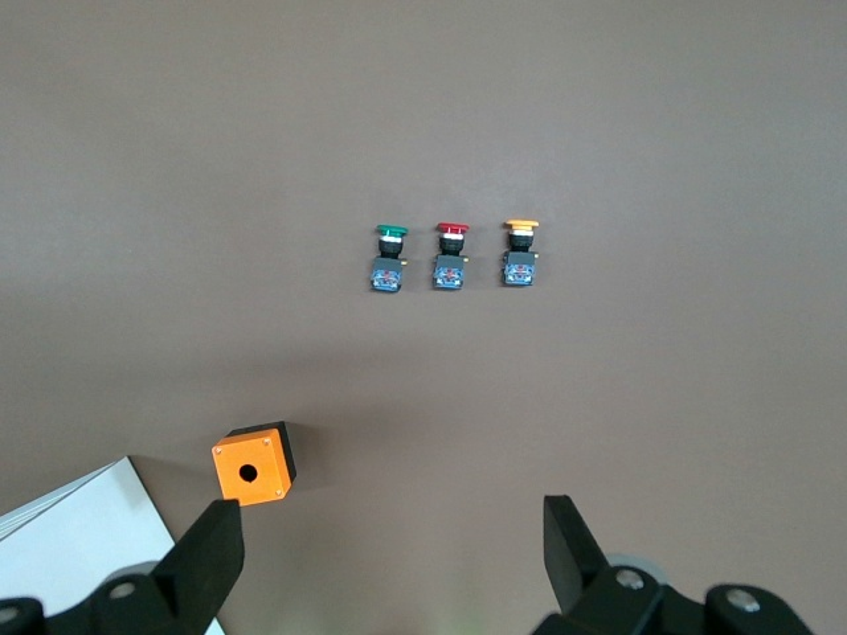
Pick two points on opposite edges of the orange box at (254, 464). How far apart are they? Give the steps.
Real size ≈ 8.7 cm
Edges: (218, 473), (291, 457)
Size in pixels = √((291 − 218)² + (473 − 457)²) = 75 px
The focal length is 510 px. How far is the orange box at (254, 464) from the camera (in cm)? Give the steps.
Distance = focal length × real size ÷ size in pixels = 510 × 8.7 ÷ 75 = 59.2 cm
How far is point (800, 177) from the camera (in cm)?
62.9
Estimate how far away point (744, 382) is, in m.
0.660
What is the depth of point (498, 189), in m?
0.630
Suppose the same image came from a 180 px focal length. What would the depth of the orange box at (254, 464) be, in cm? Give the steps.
Distance = focal length × real size ÷ size in pixels = 180 × 8.7 ÷ 75 = 20.9 cm
